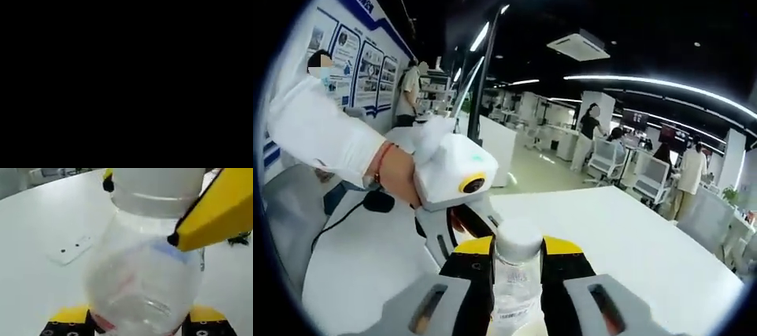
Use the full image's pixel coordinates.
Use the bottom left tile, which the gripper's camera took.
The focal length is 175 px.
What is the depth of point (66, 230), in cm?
39.9
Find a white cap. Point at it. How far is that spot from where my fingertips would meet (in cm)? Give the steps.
Where the fingertips would meet: at (134, 297), depth ≈ 12.4 cm
White cap: at (156, 180), depth ≈ 5.3 cm
Forward = object depth - fingertip depth = 5.3 - 12.4 = -7.1 cm
Right of the fingertips ≈ 0.8 cm
Down from the fingertips ≈ -6.6 cm
Total distance = sqrt(forward^2 + right^2 + down^2) = sqrt((-7.1)^2 + 0.8^2 + (-6.6)^2) = 9.7 cm
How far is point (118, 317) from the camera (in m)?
0.08
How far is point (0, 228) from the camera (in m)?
0.39
